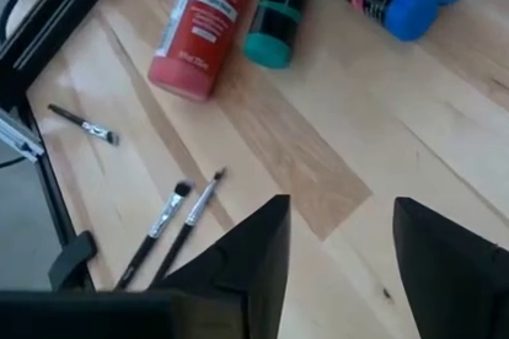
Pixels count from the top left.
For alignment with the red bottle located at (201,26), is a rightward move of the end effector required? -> No.
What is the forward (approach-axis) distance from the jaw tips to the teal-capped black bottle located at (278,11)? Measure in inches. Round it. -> Roughly 8in.
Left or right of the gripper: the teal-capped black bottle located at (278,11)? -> Left.
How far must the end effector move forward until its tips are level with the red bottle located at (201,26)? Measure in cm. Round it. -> Roughly 22cm.
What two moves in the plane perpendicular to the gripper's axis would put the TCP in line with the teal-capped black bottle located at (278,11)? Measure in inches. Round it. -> Left 1in; up 2in.
